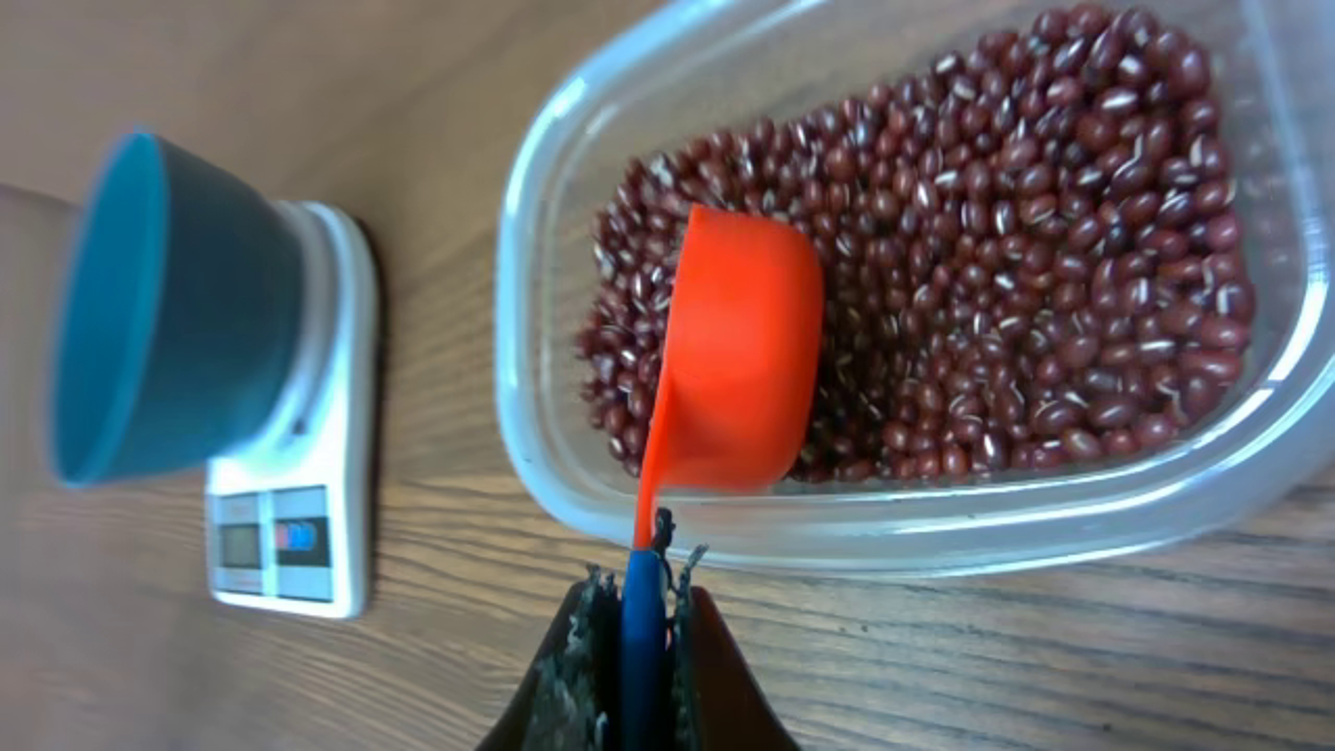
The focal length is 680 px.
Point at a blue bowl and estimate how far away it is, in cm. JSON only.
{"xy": [182, 303], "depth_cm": 26.7}
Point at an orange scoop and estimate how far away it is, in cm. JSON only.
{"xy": [747, 301], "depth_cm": 12.8}
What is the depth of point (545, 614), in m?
0.250
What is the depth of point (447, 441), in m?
0.304
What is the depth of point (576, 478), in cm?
15.5
